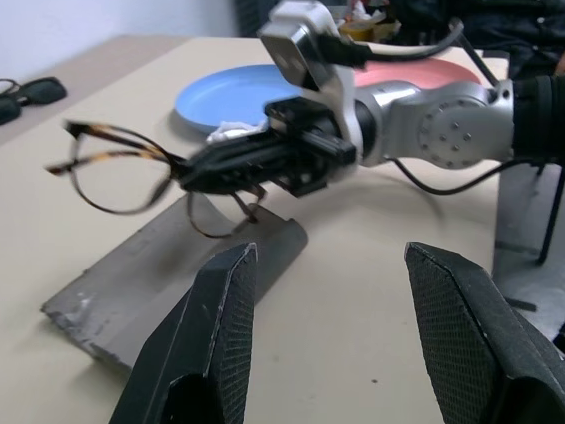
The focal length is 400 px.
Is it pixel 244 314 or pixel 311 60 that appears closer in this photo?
pixel 244 314

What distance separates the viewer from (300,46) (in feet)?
0.78

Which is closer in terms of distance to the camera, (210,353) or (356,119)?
(210,353)

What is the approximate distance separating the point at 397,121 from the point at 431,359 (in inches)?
9.34

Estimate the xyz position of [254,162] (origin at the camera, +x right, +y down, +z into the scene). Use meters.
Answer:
(-0.017, -0.031, 0.252)

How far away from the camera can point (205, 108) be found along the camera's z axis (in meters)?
0.55

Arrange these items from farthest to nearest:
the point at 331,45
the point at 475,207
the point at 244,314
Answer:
the point at 475,207, the point at 331,45, the point at 244,314

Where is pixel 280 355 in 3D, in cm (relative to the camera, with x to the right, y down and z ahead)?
(-0.1, 8.9, 24.1)

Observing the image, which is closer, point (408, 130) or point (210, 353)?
point (210, 353)

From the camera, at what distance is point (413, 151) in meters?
0.30

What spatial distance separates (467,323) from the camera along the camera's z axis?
2.61 inches

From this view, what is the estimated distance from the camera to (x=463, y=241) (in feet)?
0.97

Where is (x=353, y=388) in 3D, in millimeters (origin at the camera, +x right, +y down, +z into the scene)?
(40, 100, 219)

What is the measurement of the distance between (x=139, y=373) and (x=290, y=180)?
0.22 m

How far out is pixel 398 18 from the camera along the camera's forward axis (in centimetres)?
103.8

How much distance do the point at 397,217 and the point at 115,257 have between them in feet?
0.77

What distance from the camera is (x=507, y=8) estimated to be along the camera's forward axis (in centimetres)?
93.7

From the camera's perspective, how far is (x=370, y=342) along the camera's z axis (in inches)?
9.46

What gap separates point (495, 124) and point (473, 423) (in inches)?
9.99

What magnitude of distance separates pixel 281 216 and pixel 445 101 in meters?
0.16

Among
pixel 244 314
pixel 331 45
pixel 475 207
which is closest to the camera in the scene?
pixel 244 314

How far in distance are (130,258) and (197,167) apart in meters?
0.13

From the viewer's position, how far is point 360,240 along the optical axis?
1.020 feet
